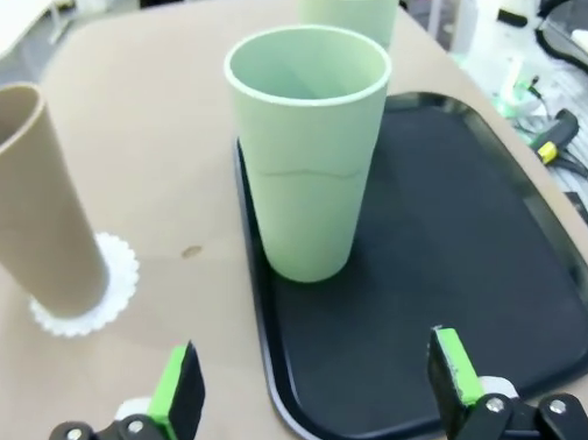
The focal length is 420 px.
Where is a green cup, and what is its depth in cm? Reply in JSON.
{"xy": [307, 83], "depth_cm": 25.6}
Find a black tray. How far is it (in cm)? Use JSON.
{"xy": [460, 246], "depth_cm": 32.4}
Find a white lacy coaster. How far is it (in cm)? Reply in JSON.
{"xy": [121, 262], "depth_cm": 32.4}
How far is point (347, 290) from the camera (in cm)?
30.1
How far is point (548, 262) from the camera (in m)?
0.30
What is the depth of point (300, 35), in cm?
23.7
